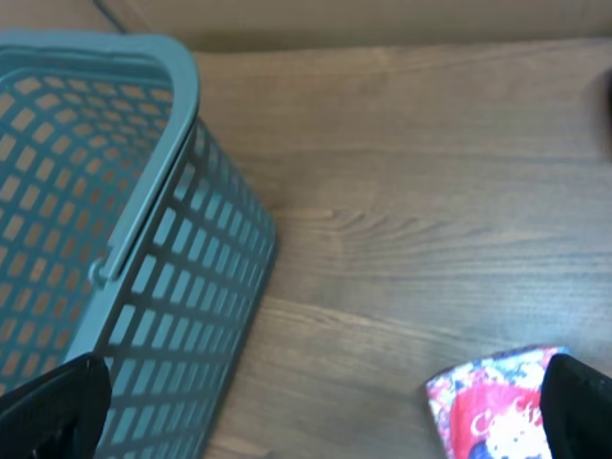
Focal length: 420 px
Relative to the camera, the spot at pixel (417,79) is deeper than the spot at pixel (138,395) by 9 inches.
Relative to the camera, the spot at pixel (216,304) is deeper than the spot at pixel (144,273) by 4 inches.
Relative to the camera, the spot at pixel (441,167) is deeper than the spot at pixel (77,399) by 16 inches.
The depth of the spot at pixel (547,279) is 16 inches.
From the spot at pixel (417,79) to the spot at pixel (138,395) it is 19 inches.
The estimated distance from the spot at pixel (441,167) to the spot at pixel (144,273) is 14 inches.
